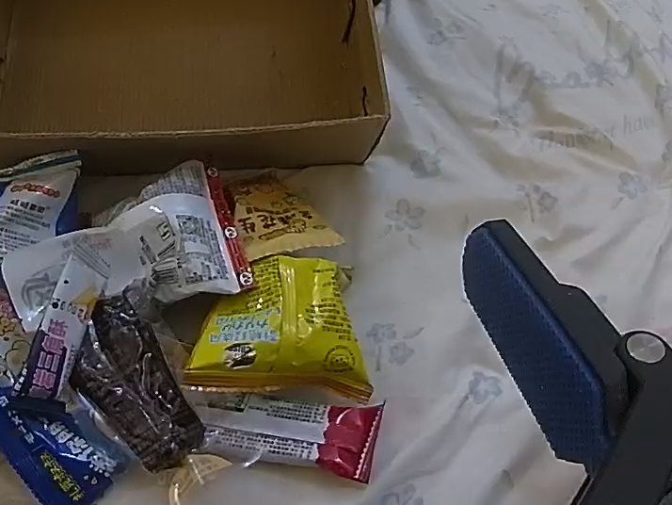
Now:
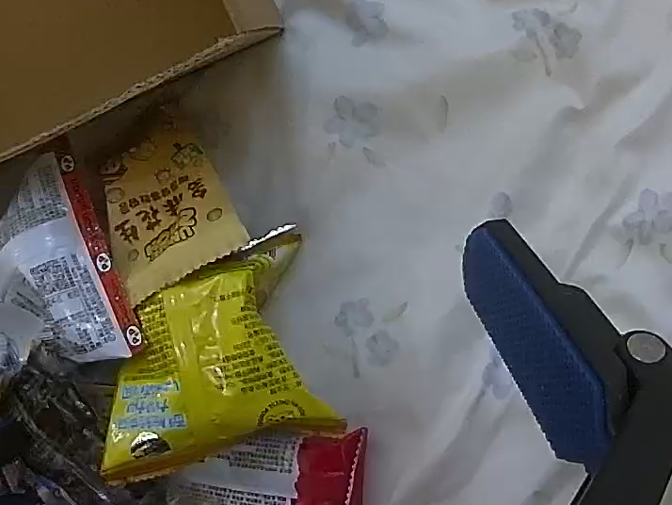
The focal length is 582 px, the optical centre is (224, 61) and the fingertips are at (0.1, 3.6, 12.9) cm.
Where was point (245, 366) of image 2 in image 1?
[328, 312]
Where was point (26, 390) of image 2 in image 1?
[109, 314]
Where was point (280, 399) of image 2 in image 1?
[343, 344]
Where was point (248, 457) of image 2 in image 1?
[284, 411]
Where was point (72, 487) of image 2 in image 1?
[117, 406]
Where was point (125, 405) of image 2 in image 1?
[219, 327]
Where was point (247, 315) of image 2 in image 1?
[334, 284]
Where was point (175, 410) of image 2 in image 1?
[273, 327]
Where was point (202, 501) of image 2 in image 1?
[234, 443]
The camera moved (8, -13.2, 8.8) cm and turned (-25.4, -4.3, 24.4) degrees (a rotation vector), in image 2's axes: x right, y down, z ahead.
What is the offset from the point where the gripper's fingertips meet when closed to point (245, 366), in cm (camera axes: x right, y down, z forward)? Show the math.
Same point in image 1: (328, 312)
Lens distortion: large, but it mostly cancels out here
Without the rotation = (328, 312) rotated by (25.4, 4.3, -24.4) degrees = (402, -21)
Parallax in y = -21 - 366 = -387 px
Pixels from centre = -21 - 61 = -82 px
Depth = (focal length * move down - pixels from centre * move ahead) / parallax = (582 * (-13.2) - (-82) * 8.8) / (-387) = (-7682.4 - (-721.6)) / (-387) = -6960.8 / (-387) = 18.0 cm
Right of the camera ≈ 0.7 cm
Down from the camera ≈ 10.5 cm
From the fingertips = (right, down, depth) - fingertips = (0.7, 10.5, 18.0) - (0.1, 3.6, 12.9) = (0.6, 6.9, 5.1) cm
If I closed now, would that point be between the fingertips? no
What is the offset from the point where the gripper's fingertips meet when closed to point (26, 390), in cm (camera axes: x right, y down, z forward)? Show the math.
Same point in image 1: (109, 314)
Lens distortion: too large to triangulate
Depth ≈ 21.1 cm
Right of the camera ≈ -8.5 cm
Down from the camera ≈ 14.2 cm
From the fingertips = (right, down, depth) - fingertips = (-8.5, 14.2, 21.1) - (0.1, 3.6, 12.9) = (-8.6, 10.6, 8.2) cm
If I closed now, would that point be between the fingertips? no
